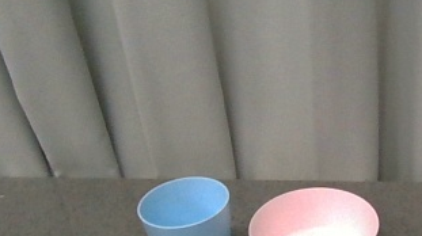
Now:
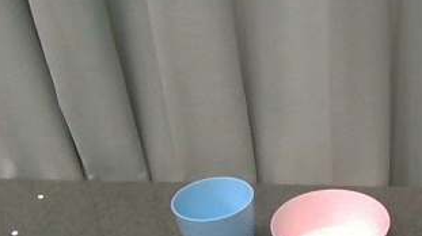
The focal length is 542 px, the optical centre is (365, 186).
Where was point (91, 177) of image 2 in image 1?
[57, 173]
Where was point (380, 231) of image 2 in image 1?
[368, 234]
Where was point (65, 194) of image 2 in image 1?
[28, 193]
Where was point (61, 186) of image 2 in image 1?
[24, 184]
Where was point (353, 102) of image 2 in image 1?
[338, 92]
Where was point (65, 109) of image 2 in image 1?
[25, 102]
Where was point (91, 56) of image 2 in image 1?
[50, 44]
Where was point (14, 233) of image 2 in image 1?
out of view
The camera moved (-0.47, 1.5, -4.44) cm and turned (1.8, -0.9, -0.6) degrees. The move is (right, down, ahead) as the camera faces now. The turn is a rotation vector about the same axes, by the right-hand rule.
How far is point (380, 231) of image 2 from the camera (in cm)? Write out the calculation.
Same point in image 1: (368, 234)
Lens distortion: small
With the camera's turn undone = (368, 234) rotated by (-1.8, 0.9, 0.6) degrees = (376, 251)
Disparity in y = 251 − 231 = 20 px
Pixels from centre = 251 − 186 = 65 px
Depth = (focal length × move down − pixels from centre × move ahead) / disparity = (542 × 1.5 − 65 × (-4.44)) / 20 = (813 − (-288.6)) / 20 = 1101.6 / 20 = 55.1 cm
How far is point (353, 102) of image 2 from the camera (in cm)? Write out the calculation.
Same point in image 1: (338, 92)
Lens distortion: small
With the camera's turn undone = (338, 92) rotated by (-1.8, 0.9, 0.6) degrees = (348, 109)
Disparity in y = 109 − 102 = 7 px, too small to triangulate
Depth by eye ≈ 63.9 cm
